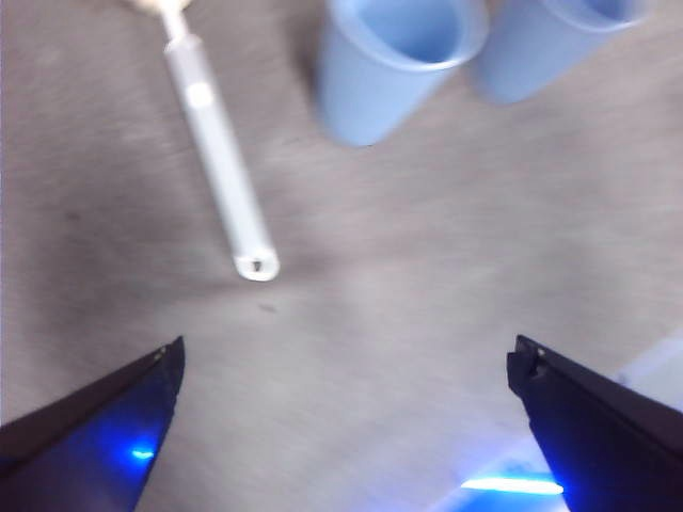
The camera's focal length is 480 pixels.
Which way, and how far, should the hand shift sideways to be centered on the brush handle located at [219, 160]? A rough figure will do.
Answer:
Approximately 3 inches to the left.
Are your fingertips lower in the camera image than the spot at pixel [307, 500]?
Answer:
No.
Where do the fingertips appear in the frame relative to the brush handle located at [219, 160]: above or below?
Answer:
In the frame, the fingertips are below the brush handle located at [219, 160].
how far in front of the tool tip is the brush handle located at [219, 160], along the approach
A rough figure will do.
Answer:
8 inches forward.
